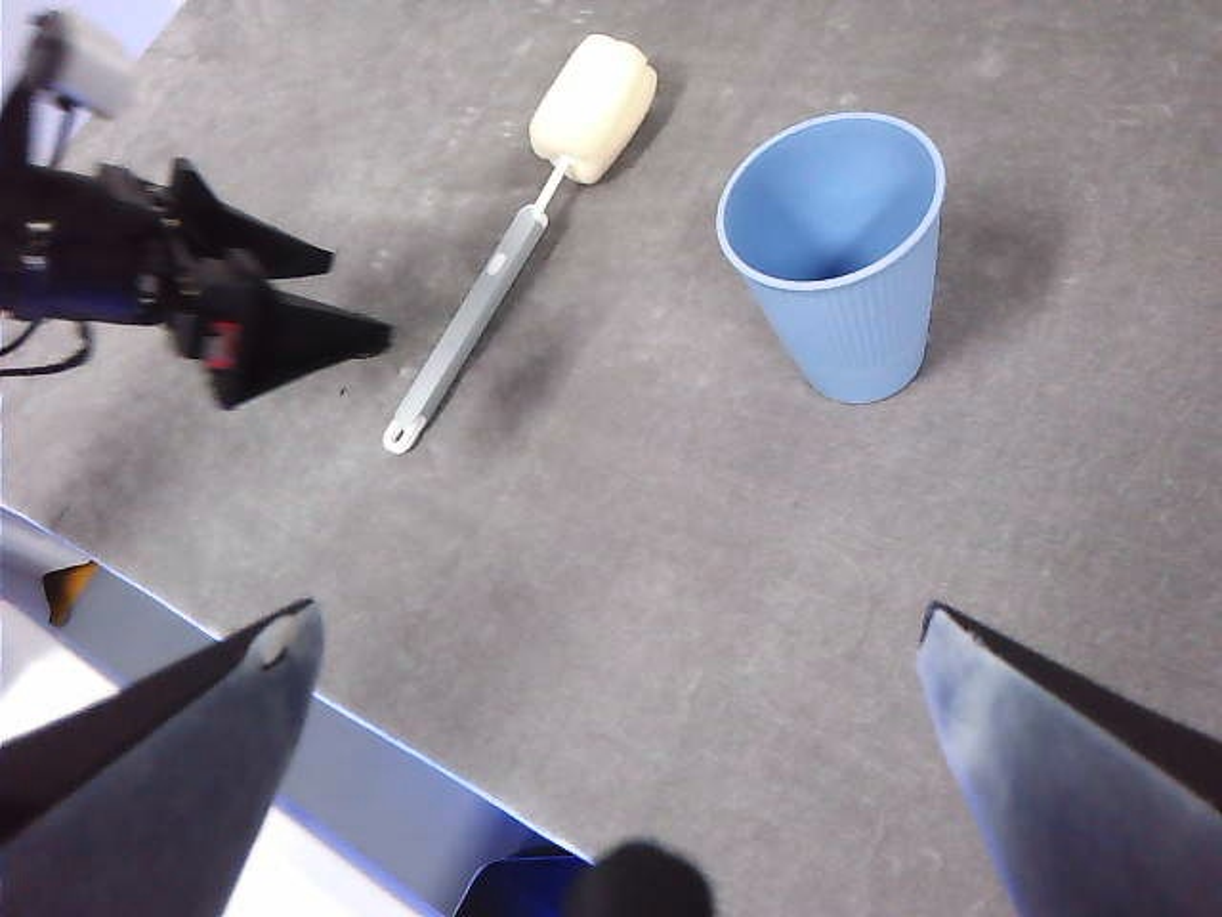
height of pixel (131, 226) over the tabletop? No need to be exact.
0.18 m
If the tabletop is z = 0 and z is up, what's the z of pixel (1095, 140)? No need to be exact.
0.00 m
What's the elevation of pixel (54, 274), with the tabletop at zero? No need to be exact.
0.19 m
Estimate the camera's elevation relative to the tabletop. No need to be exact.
0.35 m
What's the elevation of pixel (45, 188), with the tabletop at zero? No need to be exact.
0.21 m
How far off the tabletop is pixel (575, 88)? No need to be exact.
0.05 m
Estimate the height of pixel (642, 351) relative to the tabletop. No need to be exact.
0.00 m
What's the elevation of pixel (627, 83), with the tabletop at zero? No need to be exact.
0.04 m
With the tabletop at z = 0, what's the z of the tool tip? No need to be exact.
0.23 m
